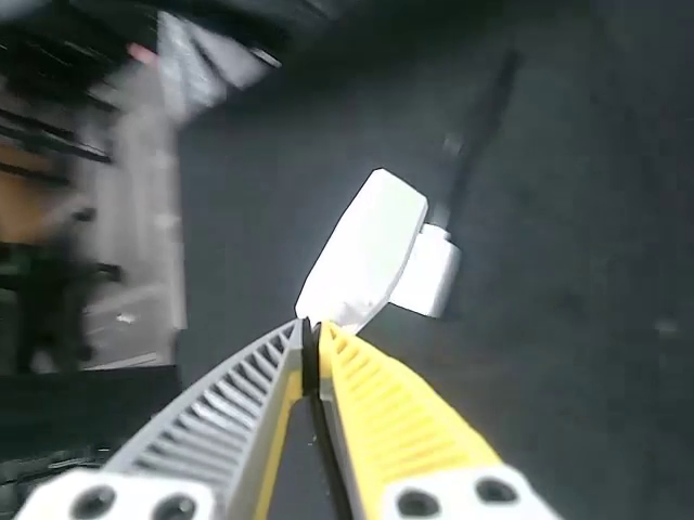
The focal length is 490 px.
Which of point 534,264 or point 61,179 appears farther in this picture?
point 61,179

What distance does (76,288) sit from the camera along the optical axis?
1.927 m

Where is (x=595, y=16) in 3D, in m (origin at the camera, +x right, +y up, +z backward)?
(0.155, 0.142, -0.295)

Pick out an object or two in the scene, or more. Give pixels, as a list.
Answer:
- outlet socket (362, 251)

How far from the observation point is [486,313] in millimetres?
314

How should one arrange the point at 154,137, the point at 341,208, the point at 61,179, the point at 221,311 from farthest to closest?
the point at 61,179 > the point at 154,137 > the point at 221,311 > the point at 341,208

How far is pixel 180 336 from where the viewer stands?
1.598 ft

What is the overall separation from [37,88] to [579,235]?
2.251 metres

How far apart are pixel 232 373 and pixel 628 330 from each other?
0.245 metres

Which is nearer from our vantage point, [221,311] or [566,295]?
[566,295]

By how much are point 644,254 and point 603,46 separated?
0.125 m

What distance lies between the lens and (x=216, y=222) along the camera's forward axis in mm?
475

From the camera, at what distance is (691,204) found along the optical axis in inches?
10.12

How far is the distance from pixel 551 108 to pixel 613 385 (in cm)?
16.6

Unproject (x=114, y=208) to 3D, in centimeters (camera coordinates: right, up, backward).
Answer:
(-82.8, 17.2, -185.0)

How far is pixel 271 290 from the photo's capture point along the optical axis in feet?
1.389

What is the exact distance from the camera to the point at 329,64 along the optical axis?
0.414m

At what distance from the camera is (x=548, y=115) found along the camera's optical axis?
305 millimetres
